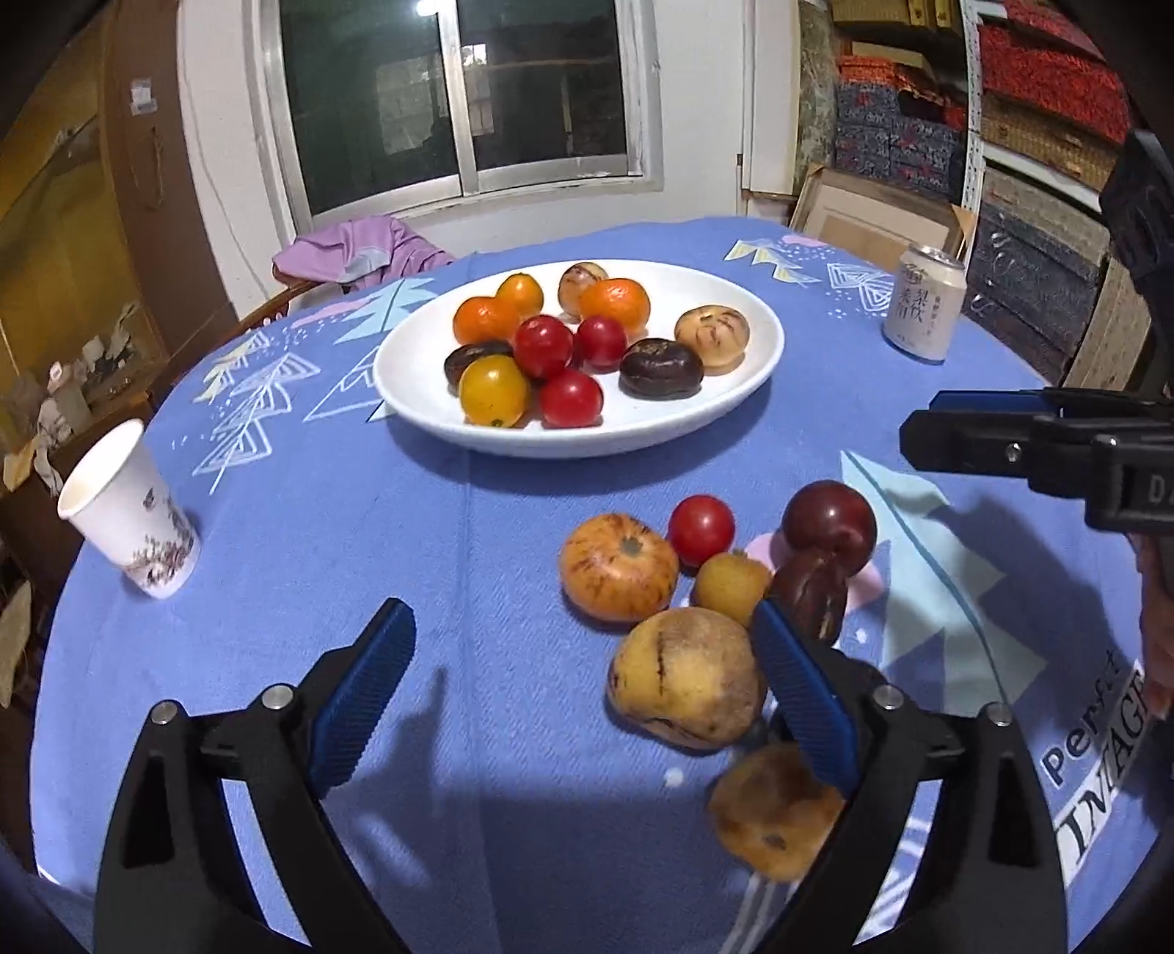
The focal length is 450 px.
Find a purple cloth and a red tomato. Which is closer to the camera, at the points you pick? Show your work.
Purple cloth: at (373, 249), depth ≈ 83.9 cm
Red tomato: at (544, 343), depth ≈ 20.5 cm
Comparison: 20.5 < 83.9
Answer: red tomato
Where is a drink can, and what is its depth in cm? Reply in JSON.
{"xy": [927, 299], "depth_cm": 25.3}
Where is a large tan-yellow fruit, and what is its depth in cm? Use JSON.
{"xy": [687, 677], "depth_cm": 10.3}
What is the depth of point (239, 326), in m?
0.770
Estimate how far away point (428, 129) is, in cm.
99.0
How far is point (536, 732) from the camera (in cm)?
13.2
